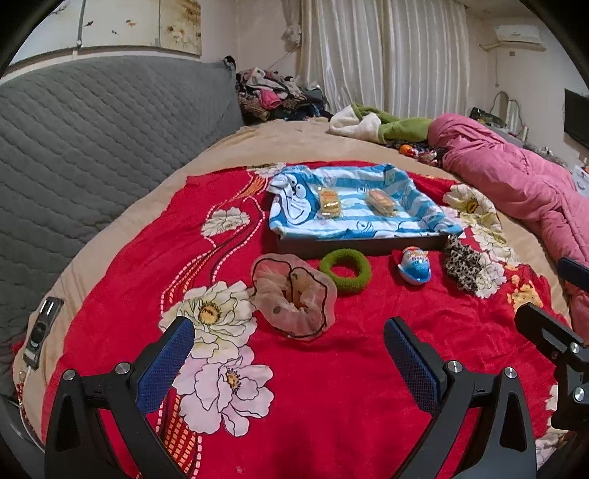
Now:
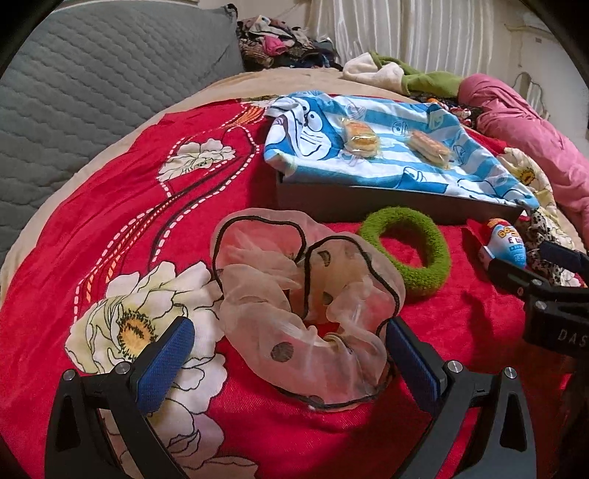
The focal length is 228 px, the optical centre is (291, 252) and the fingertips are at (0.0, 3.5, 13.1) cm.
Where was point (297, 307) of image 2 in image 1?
[287, 295]
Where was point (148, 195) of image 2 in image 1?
[199, 244]
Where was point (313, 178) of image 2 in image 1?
[295, 238]
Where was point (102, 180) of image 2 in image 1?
[160, 232]
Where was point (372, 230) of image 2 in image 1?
[327, 262]
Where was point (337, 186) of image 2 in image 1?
[308, 241]
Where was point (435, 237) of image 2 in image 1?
[362, 263]
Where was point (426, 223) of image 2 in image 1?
[358, 256]
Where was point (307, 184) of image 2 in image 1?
[293, 240]
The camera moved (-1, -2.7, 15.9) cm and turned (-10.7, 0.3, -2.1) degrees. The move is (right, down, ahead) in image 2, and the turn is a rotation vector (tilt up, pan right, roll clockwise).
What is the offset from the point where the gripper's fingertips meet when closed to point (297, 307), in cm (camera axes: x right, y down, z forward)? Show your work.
Same point in image 1: (287, 295)
Lens distortion: small
Corrected for the turn = (287, 295) rotated by (10.7, -0.3, 2.1) degrees = (285, 252)
Disparity in y = 252 − 307 = -55 px
Pixels from centre = 252 − 252 = 0 px
Depth = (focal length × move down − pixels from centre × move ahead) ÷ disparity = (228 × (-2.7) − 0 × 15.9) ÷ (-55) = (-615.6 − 0) ÷ (-55) = -615.6 ÷ (-55) = 11.2 cm
Right of the camera = (x − centre x) × depth ÷ focal length = (297 − 291) × 11.2 ÷ 228 = 0.3 cm
Down from the camera = (y − centre y) × depth ÷ focal length = (307 − 252) × 11.2 ÷ 228 = 2.7 cm
Offset = (right, down, depth) − fingertips = (0.3, 2.7, 11.2) − (0.0, 3.5, 13.1) = (0.3, -0.8, -1.9) cm
Between the fingers? maybe
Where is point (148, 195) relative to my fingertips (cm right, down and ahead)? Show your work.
Same point in image 1: (199, 244)
Lens distortion: too large to triangulate
Depth ≈ 18.7 cm
Right of the camera ≈ -14.1 cm
Down from the camera ≈ -5.6 cm
Offset = (right, down, depth) − fingertips = (-14.1, -5.6, 18.7) − (0.0, 3.5, 13.1) = (-14.1, -9.1, 5.6) cm
Between the fingers? no
